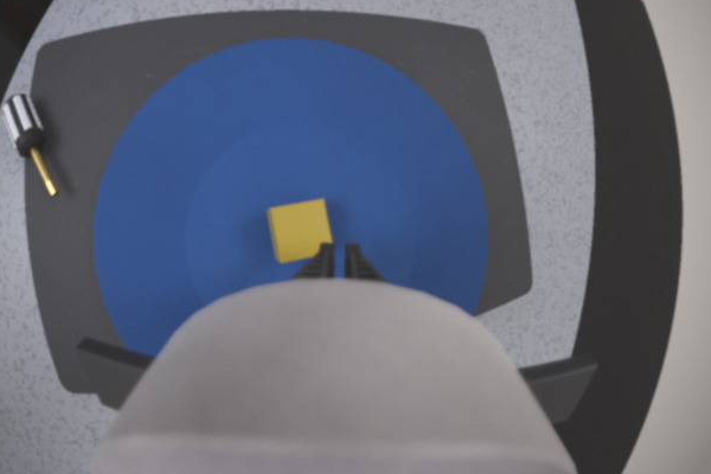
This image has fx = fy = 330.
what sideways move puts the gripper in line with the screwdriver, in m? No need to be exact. left 0.20
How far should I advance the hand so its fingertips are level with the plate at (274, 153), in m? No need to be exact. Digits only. 0.06
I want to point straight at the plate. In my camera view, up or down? up
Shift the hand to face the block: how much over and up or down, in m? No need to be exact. left 0.02 and up 0.00
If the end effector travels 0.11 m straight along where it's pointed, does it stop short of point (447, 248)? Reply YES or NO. NO
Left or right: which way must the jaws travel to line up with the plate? left
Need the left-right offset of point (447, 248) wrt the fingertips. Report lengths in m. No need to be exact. right 0.08
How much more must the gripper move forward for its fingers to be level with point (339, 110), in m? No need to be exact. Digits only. 0.08
